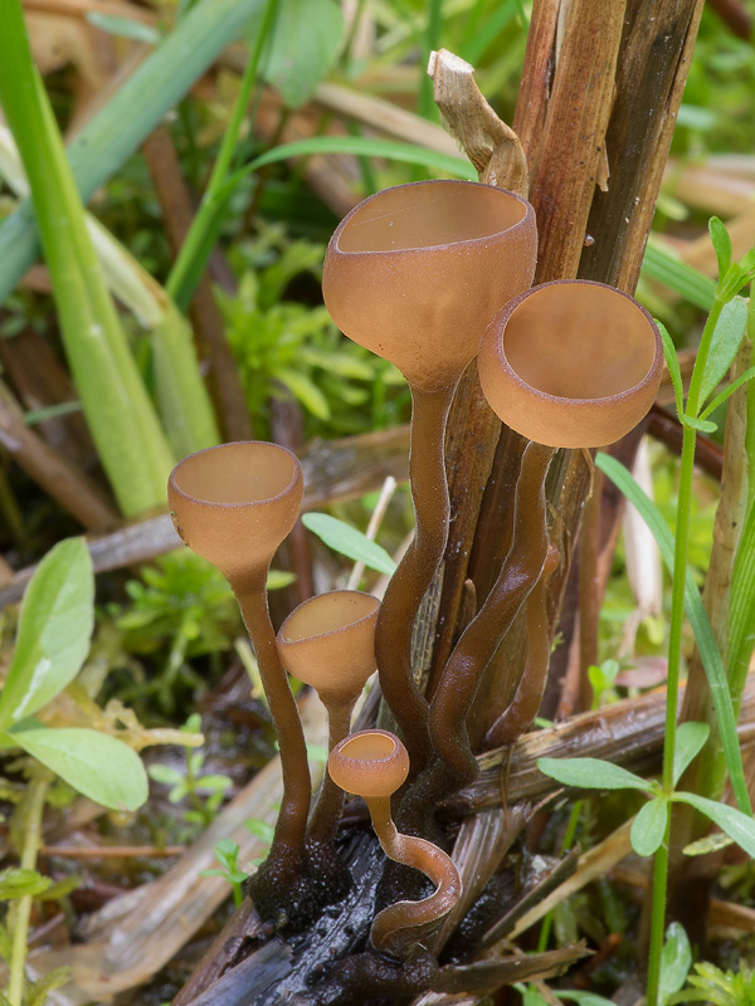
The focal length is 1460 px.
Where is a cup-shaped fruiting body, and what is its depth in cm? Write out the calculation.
Position in the image: (376, 786)
Opposite edges: (361, 731), (424, 934)
Size in the image = sqrt((424 - 361)^2 + (934 - 731)^2) = 213 px
Physical size ≈ 1.1 cm
Distance from the camera = focal length * physical size / size in the image = 1460 * 1.1 / 213 = 7.5 cm
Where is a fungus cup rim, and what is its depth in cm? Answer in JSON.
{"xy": [429, 247], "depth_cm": 6.7}
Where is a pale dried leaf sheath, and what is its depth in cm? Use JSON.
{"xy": [477, 123], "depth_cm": 7.5}
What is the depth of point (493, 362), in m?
0.067
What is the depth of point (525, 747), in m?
0.089
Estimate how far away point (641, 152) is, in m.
0.079
